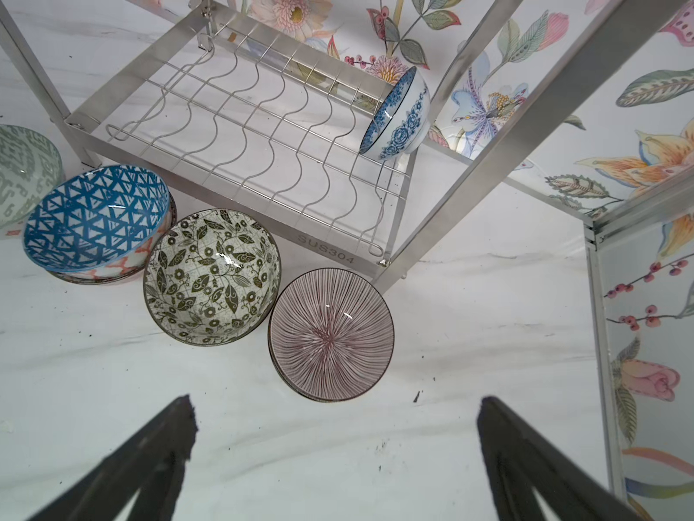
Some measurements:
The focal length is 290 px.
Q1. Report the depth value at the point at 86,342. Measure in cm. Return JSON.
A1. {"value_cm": 27.3}

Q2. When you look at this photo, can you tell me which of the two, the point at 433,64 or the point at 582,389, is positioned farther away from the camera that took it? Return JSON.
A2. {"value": "point at 433,64"}

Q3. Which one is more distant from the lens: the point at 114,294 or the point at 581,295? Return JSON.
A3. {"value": "point at 581,295"}

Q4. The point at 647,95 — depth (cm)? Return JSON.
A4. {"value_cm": 40.3}

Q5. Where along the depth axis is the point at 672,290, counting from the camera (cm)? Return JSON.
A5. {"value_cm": 44.1}

